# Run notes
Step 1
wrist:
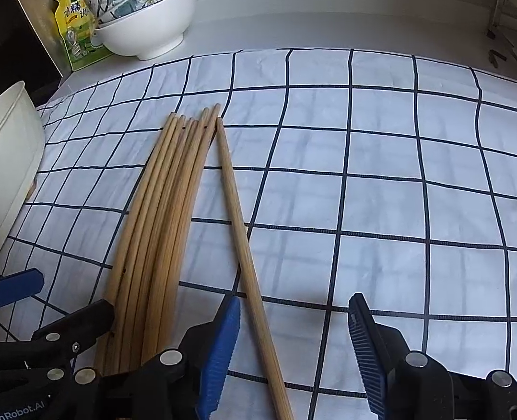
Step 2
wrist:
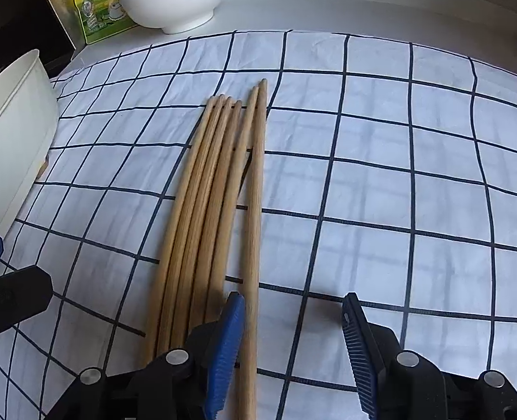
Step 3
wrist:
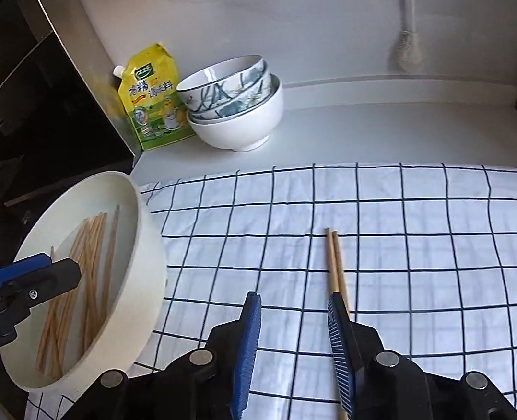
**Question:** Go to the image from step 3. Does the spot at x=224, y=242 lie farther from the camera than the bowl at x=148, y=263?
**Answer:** yes

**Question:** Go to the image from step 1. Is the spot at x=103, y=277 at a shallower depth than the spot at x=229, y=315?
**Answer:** no

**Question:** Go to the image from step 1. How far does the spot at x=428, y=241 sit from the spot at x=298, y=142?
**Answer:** 10.2cm

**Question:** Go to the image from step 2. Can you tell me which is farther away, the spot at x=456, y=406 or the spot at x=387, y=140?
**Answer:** the spot at x=387, y=140

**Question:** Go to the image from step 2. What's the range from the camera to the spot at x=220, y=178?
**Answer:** 16.5cm

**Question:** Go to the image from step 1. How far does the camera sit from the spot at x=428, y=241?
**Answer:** 13.3cm

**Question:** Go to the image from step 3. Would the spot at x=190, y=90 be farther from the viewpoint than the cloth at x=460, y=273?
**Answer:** yes

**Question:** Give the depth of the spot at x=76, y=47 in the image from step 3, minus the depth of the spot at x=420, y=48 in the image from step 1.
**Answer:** 11.4cm

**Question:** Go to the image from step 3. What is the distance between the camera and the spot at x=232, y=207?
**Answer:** 34.6cm

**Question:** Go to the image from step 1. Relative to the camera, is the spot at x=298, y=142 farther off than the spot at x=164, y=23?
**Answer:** no

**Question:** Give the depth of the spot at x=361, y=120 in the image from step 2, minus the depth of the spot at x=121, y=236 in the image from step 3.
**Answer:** -17.6cm

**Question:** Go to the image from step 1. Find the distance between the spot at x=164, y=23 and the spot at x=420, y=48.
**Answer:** 28.1cm

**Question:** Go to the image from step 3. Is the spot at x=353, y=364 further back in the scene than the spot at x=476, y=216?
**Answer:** no

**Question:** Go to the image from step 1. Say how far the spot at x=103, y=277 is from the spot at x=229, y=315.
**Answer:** 10.8cm

